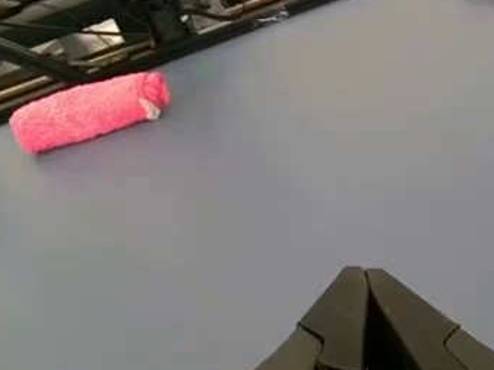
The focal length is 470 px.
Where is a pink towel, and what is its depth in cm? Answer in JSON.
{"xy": [97, 108], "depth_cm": 49.7}
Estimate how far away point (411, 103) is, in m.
0.40
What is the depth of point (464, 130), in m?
0.34
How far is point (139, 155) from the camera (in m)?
0.46
